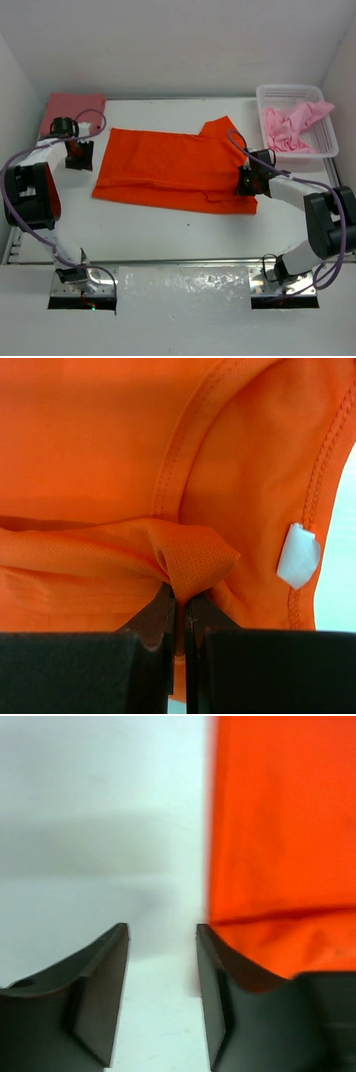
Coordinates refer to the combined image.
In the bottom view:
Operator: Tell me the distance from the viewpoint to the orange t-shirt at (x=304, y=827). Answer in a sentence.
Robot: Measured from the camera, the orange t-shirt at (x=304, y=827) is 0.174 meters away.
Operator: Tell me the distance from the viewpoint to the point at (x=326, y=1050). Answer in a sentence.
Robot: Measured from the camera, the point at (x=326, y=1050) is 0.030 meters away.
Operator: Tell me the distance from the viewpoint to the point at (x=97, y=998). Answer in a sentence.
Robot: Measured from the camera, the point at (x=97, y=998) is 0.089 meters away.
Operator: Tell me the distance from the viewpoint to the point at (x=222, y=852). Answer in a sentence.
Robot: Measured from the camera, the point at (x=222, y=852) is 0.179 meters away.
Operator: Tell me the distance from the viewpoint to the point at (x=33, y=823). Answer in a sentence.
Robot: Measured from the camera, the point at (x=33, y=823) is 0.171 meters away.
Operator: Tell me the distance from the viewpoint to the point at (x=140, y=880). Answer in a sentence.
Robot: Measured from the camera, the point at (x=140, y=880) is 0.186 meters away.
